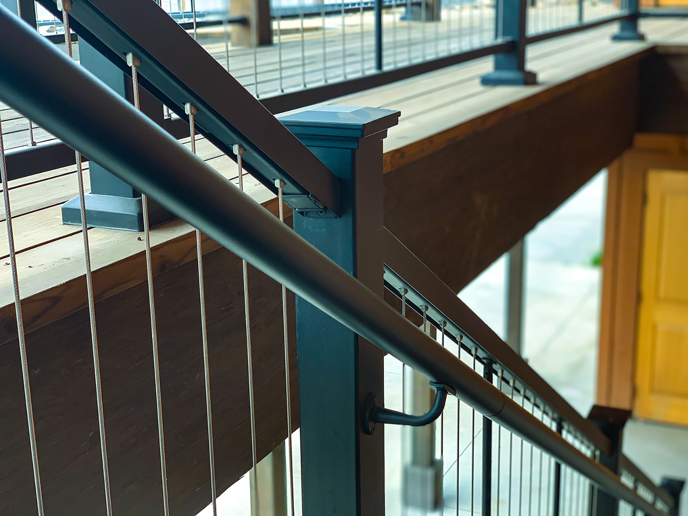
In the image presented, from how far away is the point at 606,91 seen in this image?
3533mm

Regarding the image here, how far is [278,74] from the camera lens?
256cm

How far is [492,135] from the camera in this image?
2.37 meters

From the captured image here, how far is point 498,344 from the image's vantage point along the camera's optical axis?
1322mm

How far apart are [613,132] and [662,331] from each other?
78.7 inches

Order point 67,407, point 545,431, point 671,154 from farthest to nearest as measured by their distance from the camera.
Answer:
point 671,154 → point 545,431 → point 67,407

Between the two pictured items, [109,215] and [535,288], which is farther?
[535,288]

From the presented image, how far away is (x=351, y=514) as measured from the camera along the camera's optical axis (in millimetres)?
950

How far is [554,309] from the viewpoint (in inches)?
376

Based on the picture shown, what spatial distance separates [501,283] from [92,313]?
1002 centimetres

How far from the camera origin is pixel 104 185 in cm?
120

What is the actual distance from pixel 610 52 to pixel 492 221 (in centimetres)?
204

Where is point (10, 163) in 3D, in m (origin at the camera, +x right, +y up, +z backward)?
(-0.44, 0.12, -0.97)

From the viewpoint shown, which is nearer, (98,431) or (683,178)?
(98,431)

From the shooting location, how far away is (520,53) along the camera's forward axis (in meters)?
2.95

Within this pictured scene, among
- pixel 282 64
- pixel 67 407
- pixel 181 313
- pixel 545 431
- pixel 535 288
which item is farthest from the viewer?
pixel 535 288

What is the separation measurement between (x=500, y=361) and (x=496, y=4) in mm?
2103

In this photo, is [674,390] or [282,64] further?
[674,390]

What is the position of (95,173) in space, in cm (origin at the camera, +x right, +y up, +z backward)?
(-41, 14, -121)

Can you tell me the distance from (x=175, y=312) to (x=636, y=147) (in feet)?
14.0

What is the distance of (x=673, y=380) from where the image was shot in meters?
5.27

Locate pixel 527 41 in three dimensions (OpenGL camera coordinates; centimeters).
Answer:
(76, 90, -307)

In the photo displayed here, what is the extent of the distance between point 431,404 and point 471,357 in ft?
0.78
